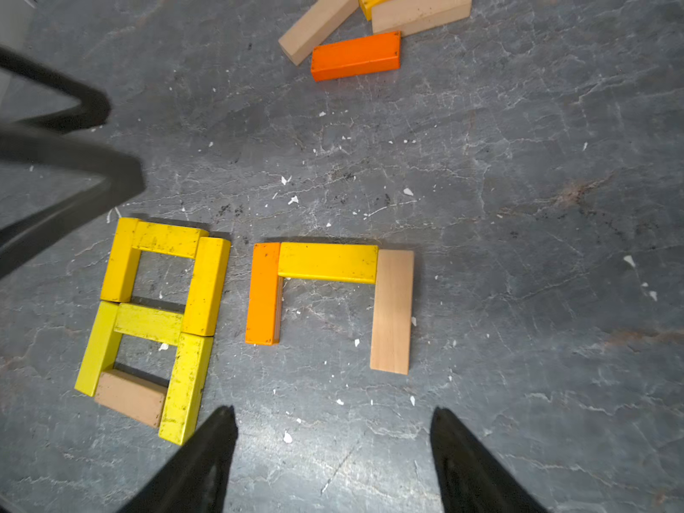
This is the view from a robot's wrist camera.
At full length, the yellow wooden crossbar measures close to 90 mm.
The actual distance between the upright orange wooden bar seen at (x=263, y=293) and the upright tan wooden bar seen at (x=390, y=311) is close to 117 mm.
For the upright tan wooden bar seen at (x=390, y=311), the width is 29 mm.
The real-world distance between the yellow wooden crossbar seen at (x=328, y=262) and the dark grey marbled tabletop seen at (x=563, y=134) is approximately 214 mm.
